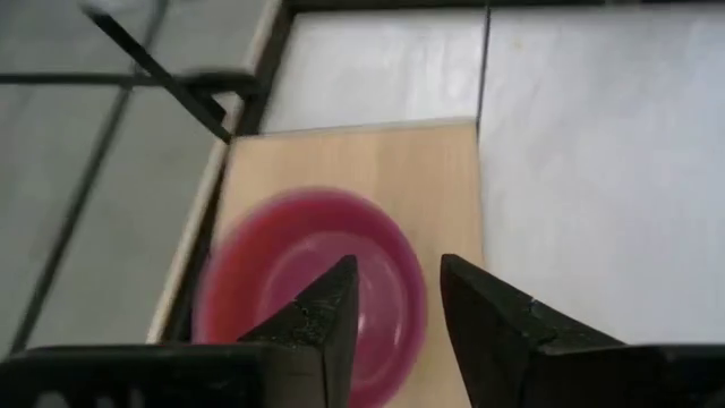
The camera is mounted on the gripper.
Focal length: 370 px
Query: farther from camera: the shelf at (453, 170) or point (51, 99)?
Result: point (51, 99)
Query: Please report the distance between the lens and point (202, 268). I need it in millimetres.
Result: 317
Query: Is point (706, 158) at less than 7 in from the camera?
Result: No
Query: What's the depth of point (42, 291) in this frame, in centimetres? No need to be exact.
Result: 127
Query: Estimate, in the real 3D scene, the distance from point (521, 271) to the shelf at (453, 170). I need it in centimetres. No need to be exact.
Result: 9
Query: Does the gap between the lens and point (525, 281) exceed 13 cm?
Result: Yes
